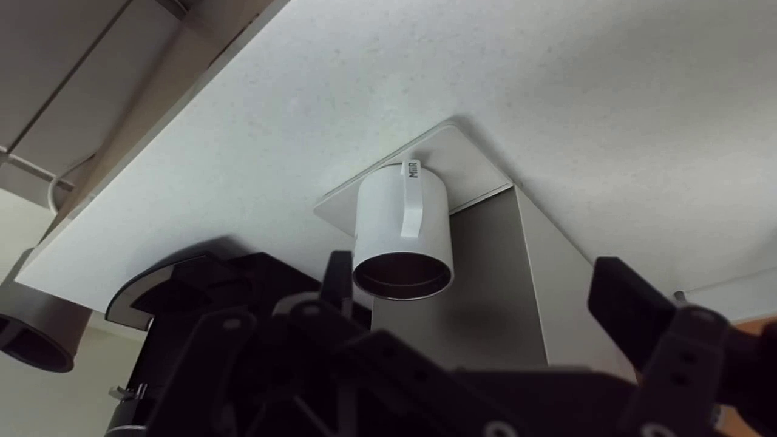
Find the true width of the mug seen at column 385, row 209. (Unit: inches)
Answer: Approximately 3.2 inches.
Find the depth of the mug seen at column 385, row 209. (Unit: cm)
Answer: The mug seen at column 385, row 209 sits about 36.4 centimetres away.
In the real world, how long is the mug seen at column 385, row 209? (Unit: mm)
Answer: That's around 126 millimetres.
